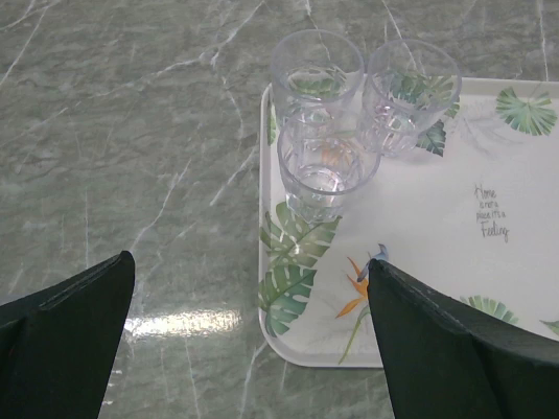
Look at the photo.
**Pick the farther one: the surface at (341, 392) or the surface at (535, 169).**
the surface at (535, 169)

**Say whether the surface at (297, 185) is located less than 20 cm from the camera that shot this.**
no

**i need the depth for the surface at (5, 371)**
7.5 cm

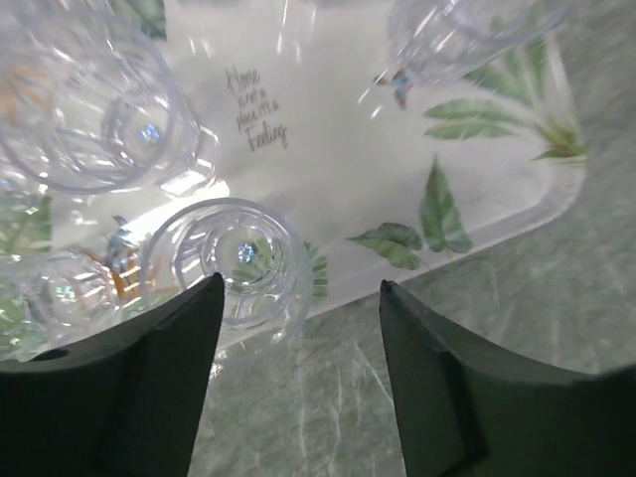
**Say whether the surface at (236, 220) is located less than 20 cm from the camera that shot this.**
no

**i need the depth for the surface at (227, 132)**
26.8 cm

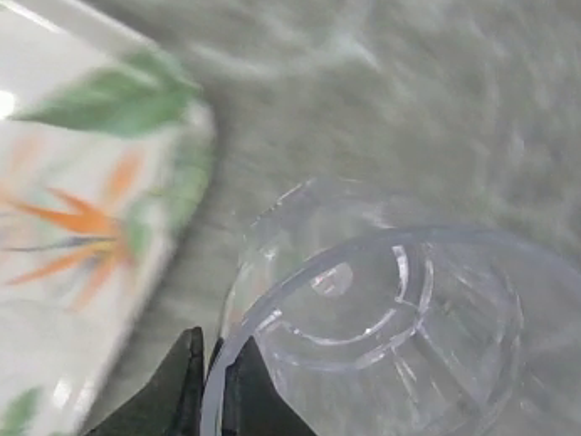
**Say whether the surface at (400, 12) is located less than 10 cm from the camera that shot this.**
no

**i need the depth for the surface at (93, 175)**
27.5 cm

